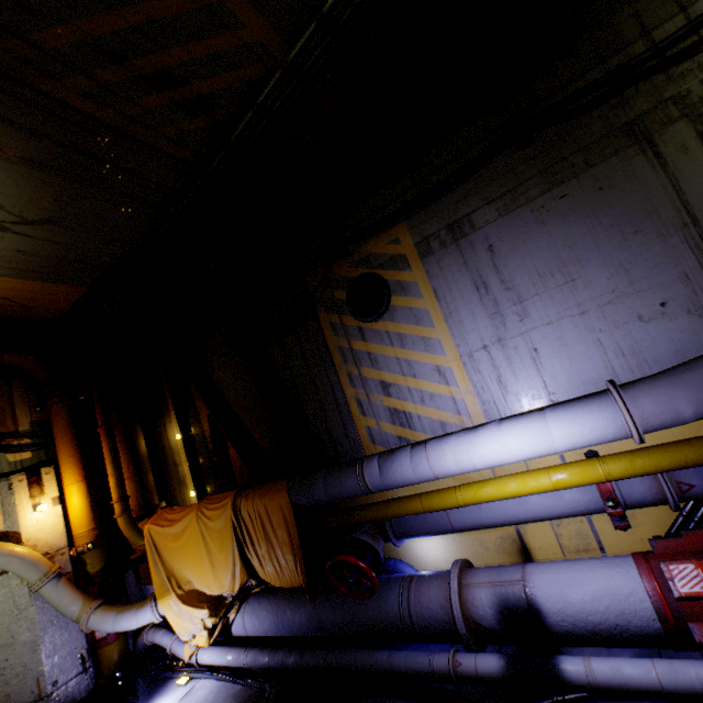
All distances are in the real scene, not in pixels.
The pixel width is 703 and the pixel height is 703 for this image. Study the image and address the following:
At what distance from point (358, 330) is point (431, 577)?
3.69 metres

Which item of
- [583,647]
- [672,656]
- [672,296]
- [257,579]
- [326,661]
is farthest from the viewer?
[257,579]

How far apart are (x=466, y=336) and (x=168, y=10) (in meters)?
4.89

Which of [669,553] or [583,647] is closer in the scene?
[669,553]

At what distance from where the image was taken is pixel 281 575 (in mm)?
5457

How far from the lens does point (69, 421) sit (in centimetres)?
725

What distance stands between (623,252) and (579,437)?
2.40 metres

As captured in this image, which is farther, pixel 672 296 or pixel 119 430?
pixel 119 430

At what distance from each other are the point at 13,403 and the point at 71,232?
416 centimetres

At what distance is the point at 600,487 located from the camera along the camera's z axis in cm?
370

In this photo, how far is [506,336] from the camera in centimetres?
486

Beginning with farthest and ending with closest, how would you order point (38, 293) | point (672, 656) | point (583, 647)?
point (38, 293) → point (583, 647) → point (672, 656)

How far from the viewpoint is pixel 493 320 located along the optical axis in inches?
194

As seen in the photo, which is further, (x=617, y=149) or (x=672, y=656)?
(x=617, y=149)

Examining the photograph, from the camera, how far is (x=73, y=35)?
327cm

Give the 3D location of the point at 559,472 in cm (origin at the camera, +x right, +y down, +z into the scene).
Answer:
(216, 126, 365)

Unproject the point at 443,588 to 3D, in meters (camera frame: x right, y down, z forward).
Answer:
(1.10, 2.85, 4.23)

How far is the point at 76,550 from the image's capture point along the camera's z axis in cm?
655

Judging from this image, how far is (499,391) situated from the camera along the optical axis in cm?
492

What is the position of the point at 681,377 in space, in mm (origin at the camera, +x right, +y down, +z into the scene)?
(2907, 227, 3096)

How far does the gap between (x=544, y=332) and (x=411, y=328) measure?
1839 mm

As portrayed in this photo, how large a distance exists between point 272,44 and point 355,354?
4.18 meters

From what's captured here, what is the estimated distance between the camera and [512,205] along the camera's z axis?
4793mm
